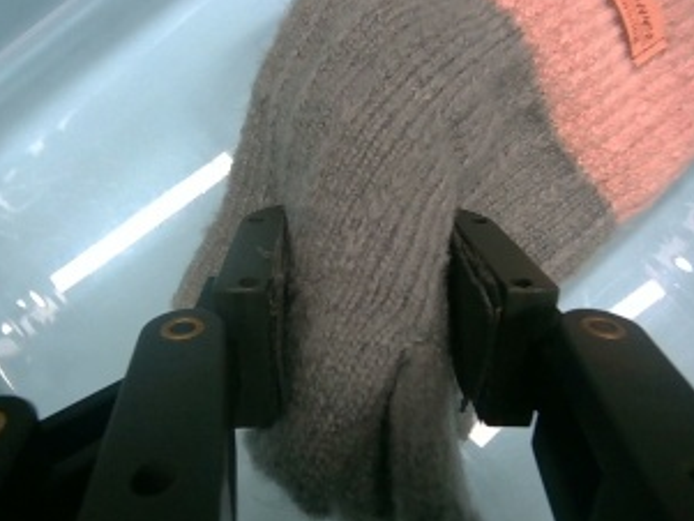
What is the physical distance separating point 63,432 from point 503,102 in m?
0.096

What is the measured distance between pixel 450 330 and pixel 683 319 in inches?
3.64

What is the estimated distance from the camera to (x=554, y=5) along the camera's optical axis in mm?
113

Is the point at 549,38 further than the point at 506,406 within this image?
Yes

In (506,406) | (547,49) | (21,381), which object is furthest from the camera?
(21,381)

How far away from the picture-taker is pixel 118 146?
14.0 centimetres

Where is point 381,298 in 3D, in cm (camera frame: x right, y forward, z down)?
(0.6, 8.6, 0.6)

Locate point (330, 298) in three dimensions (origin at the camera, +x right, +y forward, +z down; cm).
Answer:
(-0.3, 8.6, 0.7)

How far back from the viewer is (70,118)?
140 millimetres

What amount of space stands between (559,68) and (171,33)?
10.7cm

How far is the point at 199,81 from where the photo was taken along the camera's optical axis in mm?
144

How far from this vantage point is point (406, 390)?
84mm

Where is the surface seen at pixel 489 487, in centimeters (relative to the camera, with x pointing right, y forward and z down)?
(3.9, 13.7, 6.2)

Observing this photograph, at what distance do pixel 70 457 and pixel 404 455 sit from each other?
1.95 inches

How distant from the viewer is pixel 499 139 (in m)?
0.104

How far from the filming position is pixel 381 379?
8.4 centimetres

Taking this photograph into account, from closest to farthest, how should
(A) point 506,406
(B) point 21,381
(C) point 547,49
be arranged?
(A) point 506,406
(C) point 547,49
(B) point 21,381

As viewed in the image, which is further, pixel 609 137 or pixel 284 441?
pixel 609 137

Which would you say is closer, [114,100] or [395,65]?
[395,65]

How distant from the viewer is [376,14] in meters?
0.095

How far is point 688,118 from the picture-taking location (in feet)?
0.409

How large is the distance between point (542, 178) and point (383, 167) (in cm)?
4.2

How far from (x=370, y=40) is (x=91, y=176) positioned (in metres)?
0.091
